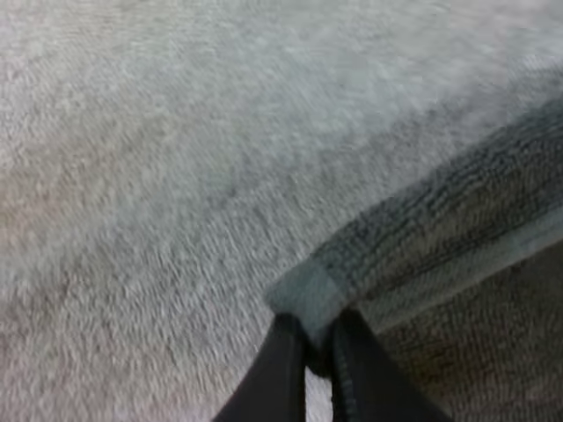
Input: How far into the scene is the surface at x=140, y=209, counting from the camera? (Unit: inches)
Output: It's 8.9 in away.
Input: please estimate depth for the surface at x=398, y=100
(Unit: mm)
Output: 246 mm.
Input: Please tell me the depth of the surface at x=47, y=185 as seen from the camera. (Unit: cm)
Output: It's about 22.4 cm away.
